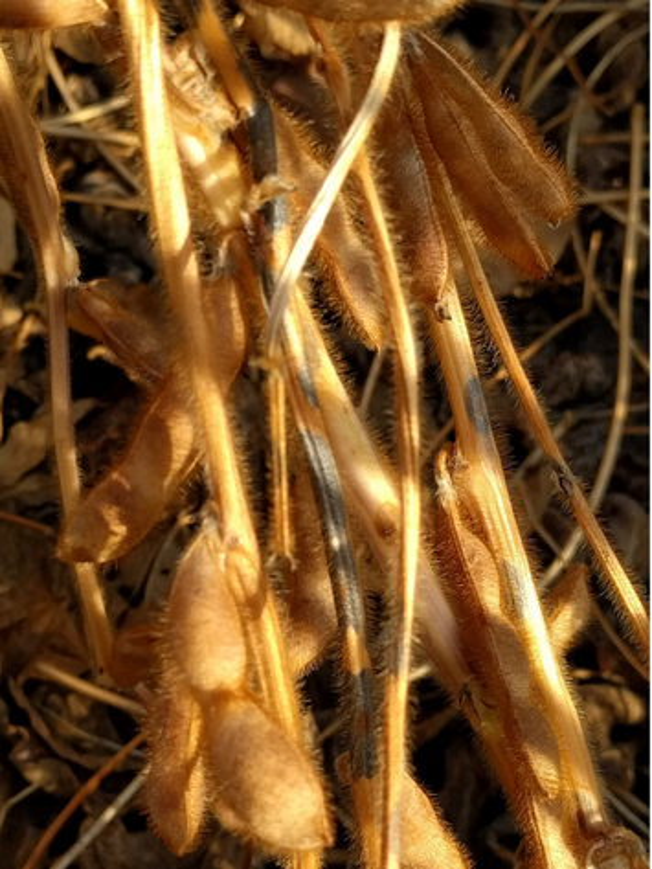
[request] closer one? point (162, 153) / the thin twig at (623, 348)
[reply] Point (162, 153) is closer.
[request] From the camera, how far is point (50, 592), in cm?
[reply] Estimated at 33.8 centimeters.
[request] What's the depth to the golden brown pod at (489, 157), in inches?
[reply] Approximately 10.7 inches.
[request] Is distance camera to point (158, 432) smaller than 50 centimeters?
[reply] Yes.
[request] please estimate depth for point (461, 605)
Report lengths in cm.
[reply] 27.3 centimeters from the camera.
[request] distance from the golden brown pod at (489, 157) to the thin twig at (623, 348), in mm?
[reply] I get 116 millimeters.
